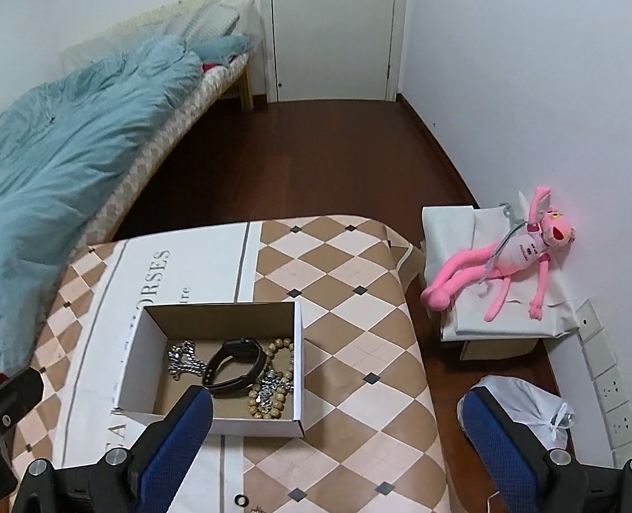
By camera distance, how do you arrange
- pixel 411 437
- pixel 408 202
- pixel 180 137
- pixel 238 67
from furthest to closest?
1. pixel 238 67
2. pixel 408 202
3. pixel 180 137
4. pixel 411 437

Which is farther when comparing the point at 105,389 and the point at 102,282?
the point at 102,282

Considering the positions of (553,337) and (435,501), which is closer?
(435,501)

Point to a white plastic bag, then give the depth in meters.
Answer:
(526,408), 0.516 meters

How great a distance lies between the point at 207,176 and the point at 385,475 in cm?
146.6

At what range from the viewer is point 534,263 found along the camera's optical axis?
2.194 feet

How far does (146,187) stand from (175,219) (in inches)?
15.28

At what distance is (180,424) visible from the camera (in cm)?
8.0

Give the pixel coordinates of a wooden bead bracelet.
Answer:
(277,383)

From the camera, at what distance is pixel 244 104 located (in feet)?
6.642

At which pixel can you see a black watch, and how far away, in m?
(233, 359), 0.337 m

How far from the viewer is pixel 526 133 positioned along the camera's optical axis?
738mm

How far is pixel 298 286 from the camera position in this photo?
40.9 cm

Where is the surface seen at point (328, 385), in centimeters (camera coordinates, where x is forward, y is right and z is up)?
(31.4, 1.2, -13.4)

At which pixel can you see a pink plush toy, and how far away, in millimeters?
(510, 259), 685 millimeters

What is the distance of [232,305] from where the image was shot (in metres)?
0.309

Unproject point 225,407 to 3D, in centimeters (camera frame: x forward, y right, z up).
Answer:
(29.8, -9.7, -15.4)

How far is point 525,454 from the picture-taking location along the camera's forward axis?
0.057 meters

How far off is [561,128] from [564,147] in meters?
0.050

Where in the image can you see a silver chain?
(187, 356)

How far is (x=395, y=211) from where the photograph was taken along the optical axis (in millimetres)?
1229

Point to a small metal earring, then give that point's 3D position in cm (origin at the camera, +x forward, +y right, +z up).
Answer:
(256, 511), at (22.0, -6.0, -22.9)

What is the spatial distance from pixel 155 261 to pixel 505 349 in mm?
773
